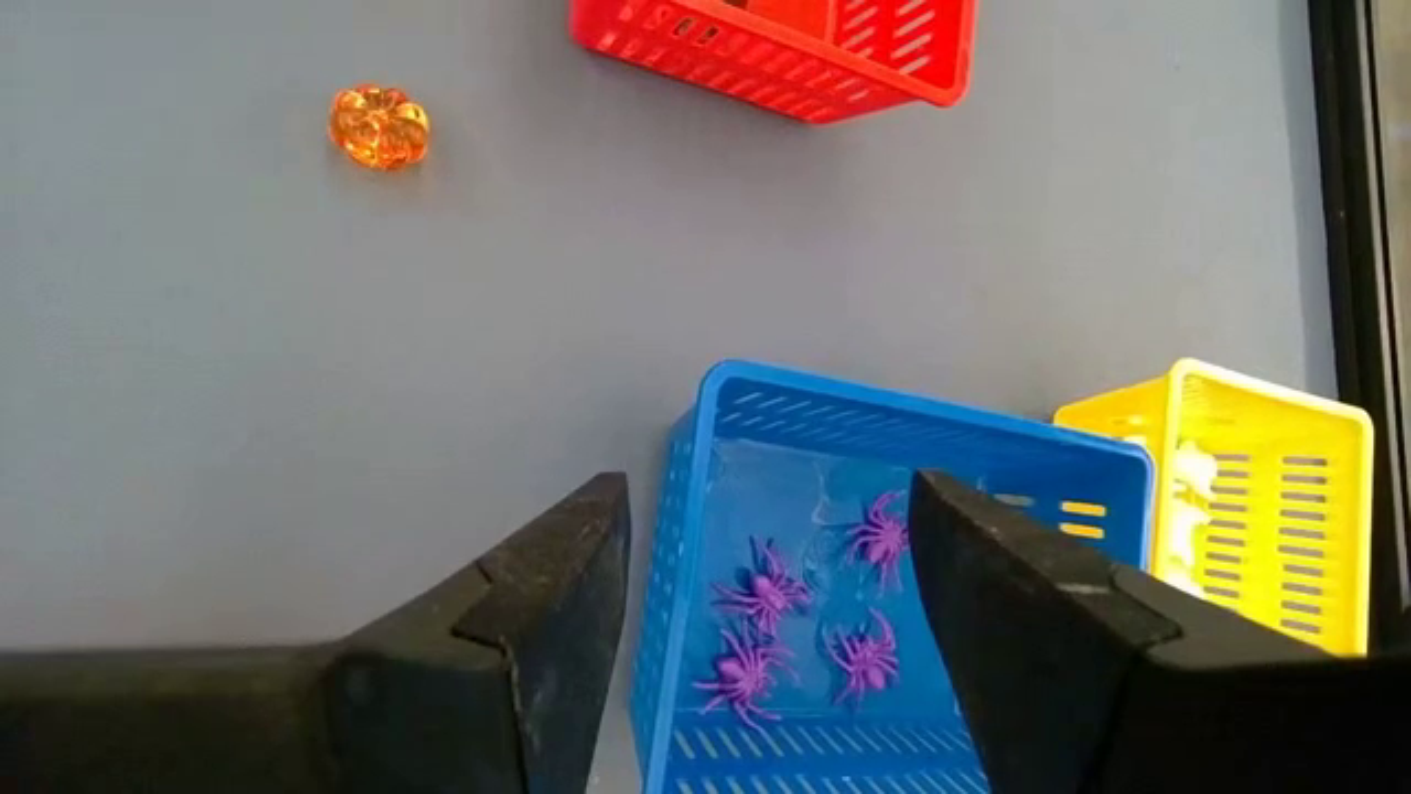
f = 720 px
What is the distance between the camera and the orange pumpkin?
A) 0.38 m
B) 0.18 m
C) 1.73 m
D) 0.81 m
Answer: B
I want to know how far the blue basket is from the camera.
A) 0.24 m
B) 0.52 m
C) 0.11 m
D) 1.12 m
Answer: A
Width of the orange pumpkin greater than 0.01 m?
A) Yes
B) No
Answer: A
